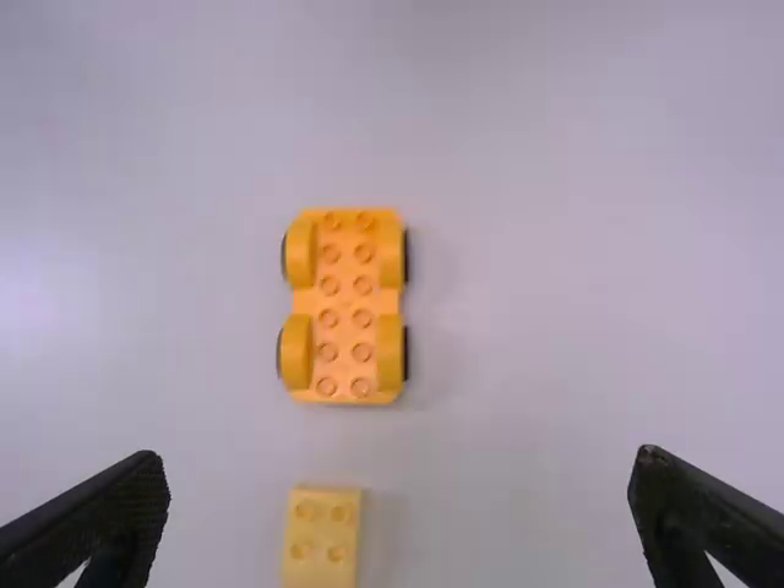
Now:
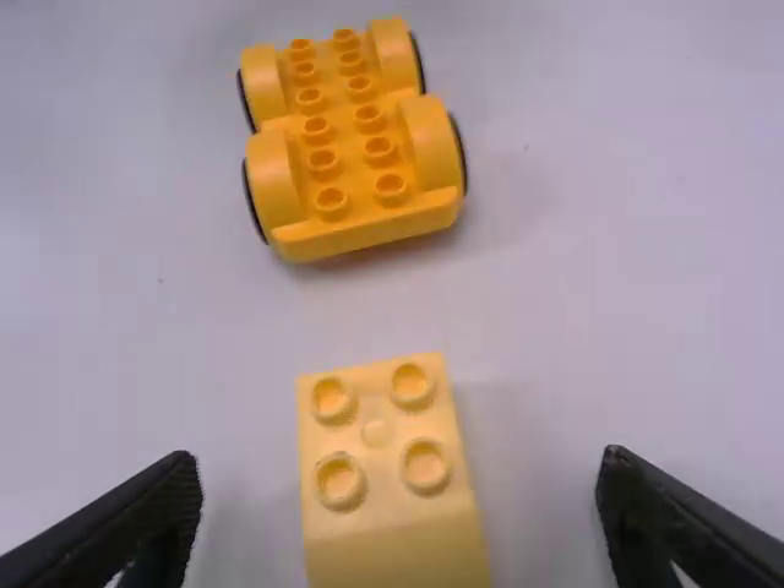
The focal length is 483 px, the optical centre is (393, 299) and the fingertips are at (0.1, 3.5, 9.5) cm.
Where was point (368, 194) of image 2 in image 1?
[347, 384]
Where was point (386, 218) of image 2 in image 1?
[354, 401]
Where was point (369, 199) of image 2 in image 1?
[347, 388]
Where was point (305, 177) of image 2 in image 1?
[313, 357]
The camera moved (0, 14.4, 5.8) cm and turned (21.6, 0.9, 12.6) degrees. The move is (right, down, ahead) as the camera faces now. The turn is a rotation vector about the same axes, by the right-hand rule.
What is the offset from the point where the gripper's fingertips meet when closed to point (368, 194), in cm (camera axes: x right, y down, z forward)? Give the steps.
In image 1: (347, 384)
Lens distortion: small
Without the rotation = (347, 384) rotated by (-21.6, -0.9, -12.6) degrees = (377, 606)
Disparity in y = 606 - 194 = 412 px
Pixels from centre = 606 - 299 = 307 px
Depth = (focal length * move down - pixels from centre * move ahead) / disparity = (483 * 14.4 - 307 * 5.8) / 412 = (6955.2 - 1780.6) / 412 = 5174.6 / 412 = 12.6 cm
Right of the camera = (x - centre x) * depth / focal length = (368 - 393) * 12.6 / 483 = -0.7 cm
Down from the camera = (y - centre y) * depth / focal length = (194 - 299) * 12.6 / 483 = -2.7 cm
From the fingertips = (right, down, depth) - fingertips = (-0.7, -2.7, 12.6) - (0.1, 3.5, 9.5) = (-0.8, -6.2, 3.1) cm
Between the fingers? no
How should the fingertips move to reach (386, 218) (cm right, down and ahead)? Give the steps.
In image 1: (354, 401)
Lens distortion: small
Without the rotation = (354, 401) rotated by (-21.6, -0.9, -12.6) degrees = (389, 626)
Disparity in y = 626 - 218 = 408 px
Pixels from centre = 626 - 299 = 327 px
Depth = (focal length * move down - pixels from centre * move ahead) / disparity = (483 * 14.4 - 327 * 5.8) / 408 = (6955.2 - 1896.6) / 408 = 5058.6 / 408 = 12.4 cm
Right of the camera = (x - centre x) * depth / focal length = (386 - 393) * 12.4 / 483 = -0.2 cm
Down from the camera = (y - centre y) * depth / focal length = (218 - 299) * 12.4 / 483 = -2.1 cm
From the fingertips = (right, down, depth) - fingertips = (-0.2, -2.1, 12.4) - (0.1, 3.5, 9.5) = (-0.3, -5.6, 2.9) cm
Between the fingers? no
